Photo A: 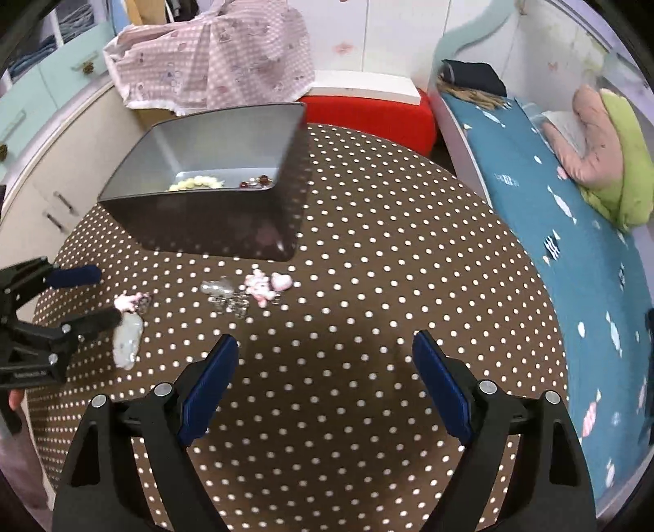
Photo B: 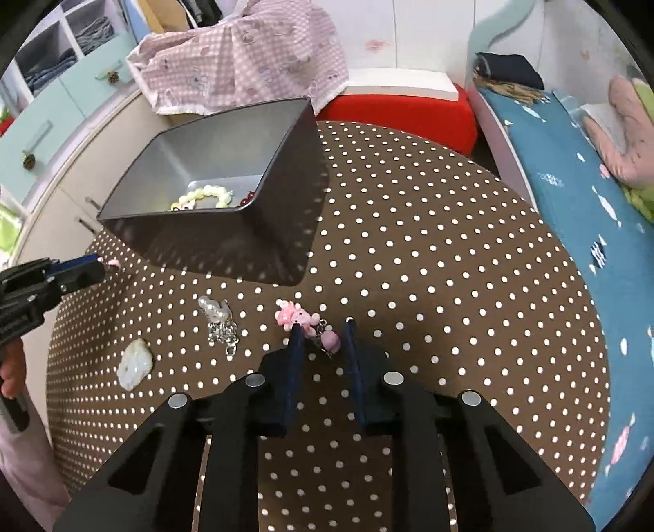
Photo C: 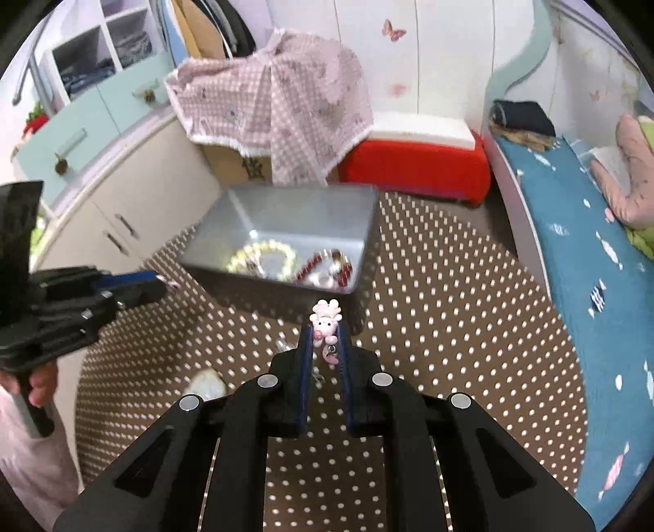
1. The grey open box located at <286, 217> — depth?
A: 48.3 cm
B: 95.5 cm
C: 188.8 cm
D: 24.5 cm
D
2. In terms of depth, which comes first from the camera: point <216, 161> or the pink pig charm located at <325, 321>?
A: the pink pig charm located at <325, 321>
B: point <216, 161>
A
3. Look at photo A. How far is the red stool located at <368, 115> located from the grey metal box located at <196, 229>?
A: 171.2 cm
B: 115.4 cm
B
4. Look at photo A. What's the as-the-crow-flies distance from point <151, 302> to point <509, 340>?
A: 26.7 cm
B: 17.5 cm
A
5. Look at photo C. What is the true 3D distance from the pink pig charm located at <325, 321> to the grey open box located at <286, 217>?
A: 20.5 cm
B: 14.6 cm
B
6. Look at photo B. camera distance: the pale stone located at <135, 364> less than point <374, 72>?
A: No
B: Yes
B
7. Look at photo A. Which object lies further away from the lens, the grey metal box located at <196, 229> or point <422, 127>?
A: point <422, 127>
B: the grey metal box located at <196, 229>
A
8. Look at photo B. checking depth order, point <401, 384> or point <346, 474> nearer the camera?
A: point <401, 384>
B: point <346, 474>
A
